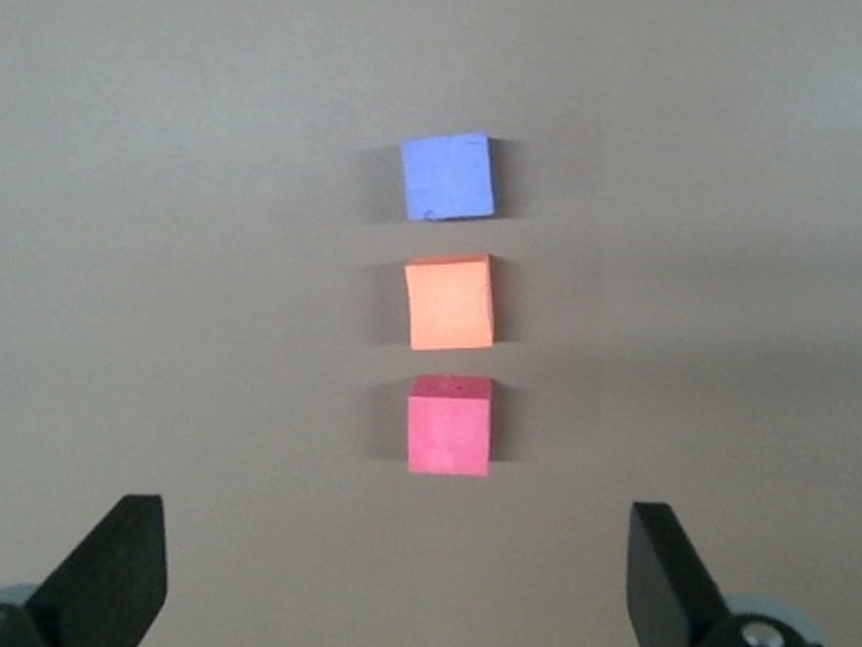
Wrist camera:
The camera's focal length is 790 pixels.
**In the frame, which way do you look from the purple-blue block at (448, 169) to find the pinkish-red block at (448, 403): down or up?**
down

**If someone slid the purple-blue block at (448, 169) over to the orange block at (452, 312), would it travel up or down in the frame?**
down

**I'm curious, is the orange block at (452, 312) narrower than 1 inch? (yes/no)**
no

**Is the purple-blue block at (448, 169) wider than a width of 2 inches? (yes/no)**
yes

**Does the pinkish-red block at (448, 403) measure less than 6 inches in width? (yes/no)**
yes

